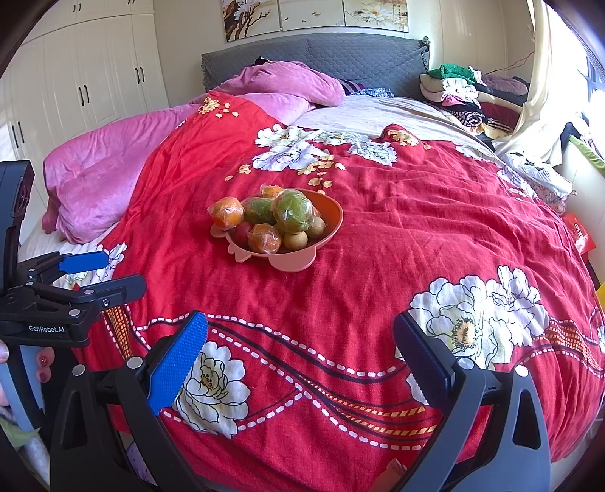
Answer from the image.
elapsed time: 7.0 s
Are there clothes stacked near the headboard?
Yes, a pile of folded clothes is stacked near the headboard.
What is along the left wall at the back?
White cabinets with dark handles
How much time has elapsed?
7.0 seconds have elapsed.
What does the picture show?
A bowl of fruit, some of it wrapped in plastic, sits on a bed in a bedroom, with robot gripper arms in the foreground.
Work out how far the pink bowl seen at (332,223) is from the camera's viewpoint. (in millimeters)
267 millimetres.
